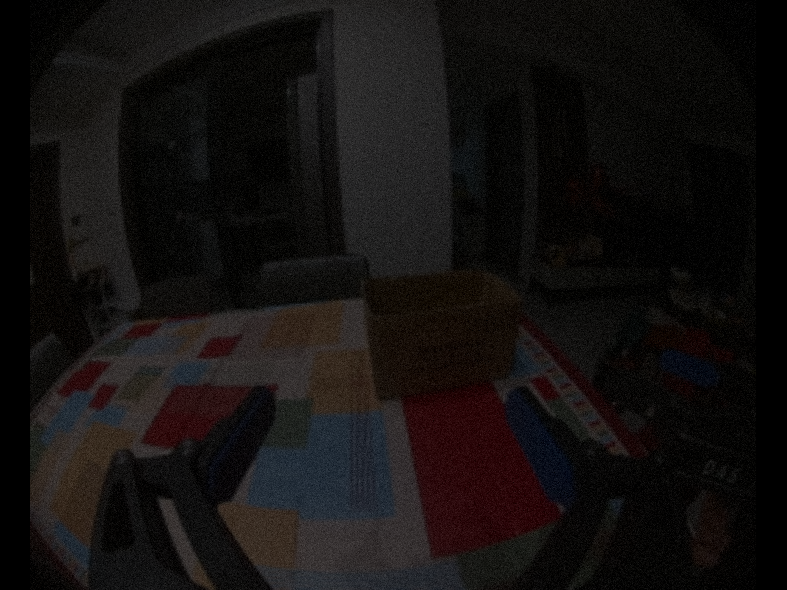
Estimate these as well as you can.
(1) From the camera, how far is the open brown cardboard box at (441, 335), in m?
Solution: 0.390 m.
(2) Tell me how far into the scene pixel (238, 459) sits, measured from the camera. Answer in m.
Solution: 0.075 m.
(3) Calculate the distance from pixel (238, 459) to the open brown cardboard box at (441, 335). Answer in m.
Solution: 0.339 m.
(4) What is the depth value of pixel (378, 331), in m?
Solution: 0.375 m.
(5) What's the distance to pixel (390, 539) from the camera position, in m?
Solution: 0.224 m.
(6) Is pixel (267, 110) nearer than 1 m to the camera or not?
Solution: Nope.
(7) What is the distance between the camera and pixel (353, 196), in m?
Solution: 1.392 m.
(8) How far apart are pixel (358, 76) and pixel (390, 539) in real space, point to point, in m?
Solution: 1.720 m.
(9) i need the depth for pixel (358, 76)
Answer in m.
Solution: 1.092 m.
